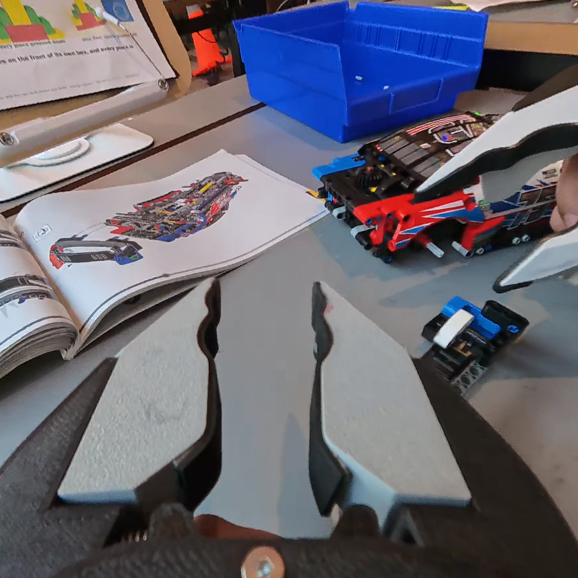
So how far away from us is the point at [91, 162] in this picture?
Roughly 0.465 m from the viewpoint.

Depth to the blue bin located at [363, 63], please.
0.653 m or so.

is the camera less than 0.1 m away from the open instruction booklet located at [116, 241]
No

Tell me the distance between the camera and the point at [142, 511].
Looks like 0.059 m.

